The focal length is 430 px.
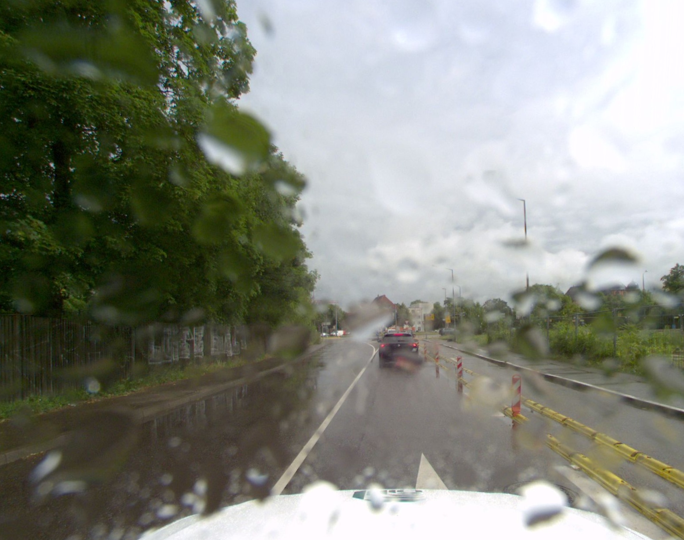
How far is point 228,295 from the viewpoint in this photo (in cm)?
1393

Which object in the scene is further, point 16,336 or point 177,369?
point 177,369

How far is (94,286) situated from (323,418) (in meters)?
5.33

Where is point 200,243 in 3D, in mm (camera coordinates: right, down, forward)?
(-3386, -564, 10912)

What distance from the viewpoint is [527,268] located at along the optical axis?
22267 millimetres

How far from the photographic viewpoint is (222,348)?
20.0 metres

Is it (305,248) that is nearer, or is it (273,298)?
(273,298)

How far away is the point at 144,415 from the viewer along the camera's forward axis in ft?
28.5

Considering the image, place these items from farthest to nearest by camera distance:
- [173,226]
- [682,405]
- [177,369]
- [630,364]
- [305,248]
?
[305,248] → [177,369] → [630,364] → [173,226] → [682,405]

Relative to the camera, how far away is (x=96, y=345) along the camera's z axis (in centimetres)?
1180

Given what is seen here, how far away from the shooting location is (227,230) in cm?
1063

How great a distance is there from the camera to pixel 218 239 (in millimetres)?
11504

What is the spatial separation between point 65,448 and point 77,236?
4308 mm

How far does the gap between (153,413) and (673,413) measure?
10098 millimetres

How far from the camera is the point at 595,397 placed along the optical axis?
9617 mm

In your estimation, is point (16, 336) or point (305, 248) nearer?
point (16, 336)

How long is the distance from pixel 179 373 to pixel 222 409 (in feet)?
17.2

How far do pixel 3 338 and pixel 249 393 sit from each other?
15.6 m

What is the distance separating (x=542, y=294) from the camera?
126 feet

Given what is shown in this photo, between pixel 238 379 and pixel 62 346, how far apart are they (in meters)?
5.87

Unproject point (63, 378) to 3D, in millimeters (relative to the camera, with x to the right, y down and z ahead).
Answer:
(-6568, 2581, 10521)

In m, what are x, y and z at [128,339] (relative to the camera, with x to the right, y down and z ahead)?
(-6.32, 2.10, 13.23)

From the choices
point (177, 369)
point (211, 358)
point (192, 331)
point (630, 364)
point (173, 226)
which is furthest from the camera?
point (211, 358)
